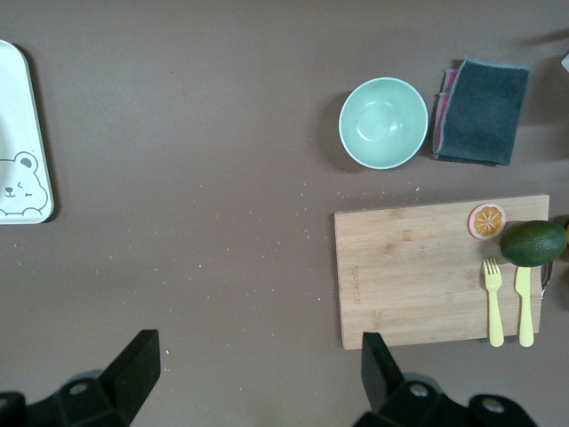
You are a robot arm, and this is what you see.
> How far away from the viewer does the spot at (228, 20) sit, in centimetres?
Estimated at 48.2 centimetres.
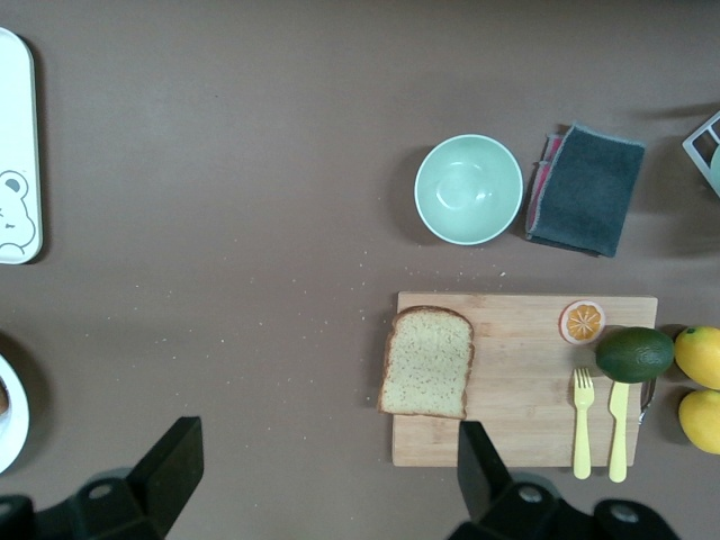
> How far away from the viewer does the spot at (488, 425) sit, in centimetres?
Estimated at 57.4 centimetres.
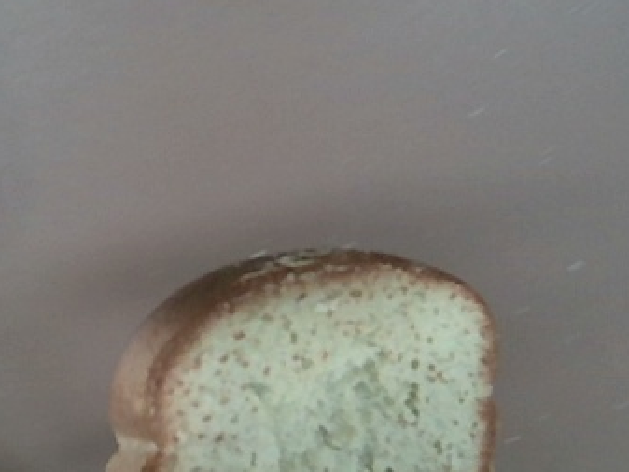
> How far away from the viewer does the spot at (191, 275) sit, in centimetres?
Estimated at 31.1 centimetres.
